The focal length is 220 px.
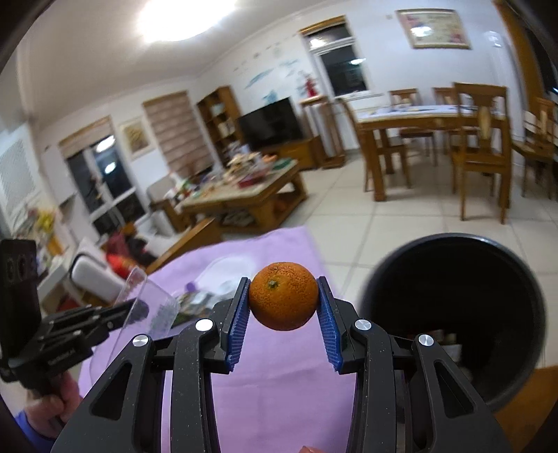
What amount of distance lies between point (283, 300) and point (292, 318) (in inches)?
0.44

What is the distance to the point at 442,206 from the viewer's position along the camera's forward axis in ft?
4.743

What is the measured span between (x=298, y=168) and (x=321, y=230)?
33.85 inches

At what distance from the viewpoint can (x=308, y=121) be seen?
2.917 metres

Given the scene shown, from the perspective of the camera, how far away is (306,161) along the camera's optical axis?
323.3 cm

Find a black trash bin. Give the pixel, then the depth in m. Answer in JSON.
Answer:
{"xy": [453, 314], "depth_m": 0.289}

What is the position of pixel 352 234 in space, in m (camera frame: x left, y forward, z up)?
(-0.547, 1.587, -0.010)

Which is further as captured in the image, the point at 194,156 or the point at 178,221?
the point at 194,156

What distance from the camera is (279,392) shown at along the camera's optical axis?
7.20 inches

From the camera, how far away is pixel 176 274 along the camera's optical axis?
1.551 feet

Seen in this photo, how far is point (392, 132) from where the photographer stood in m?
2.285

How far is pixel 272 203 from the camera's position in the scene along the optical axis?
206.1 cm

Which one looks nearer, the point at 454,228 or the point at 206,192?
the point at 454,228

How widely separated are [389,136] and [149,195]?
12.261 ft

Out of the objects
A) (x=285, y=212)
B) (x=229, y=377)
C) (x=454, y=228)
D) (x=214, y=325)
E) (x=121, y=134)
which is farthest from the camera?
(x=121, y=134)

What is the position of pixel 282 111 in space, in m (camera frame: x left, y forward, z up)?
(-0.032, 3.057, 1.947)

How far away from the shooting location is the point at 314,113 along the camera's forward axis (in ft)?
9.687

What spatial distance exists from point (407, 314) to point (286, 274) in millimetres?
327
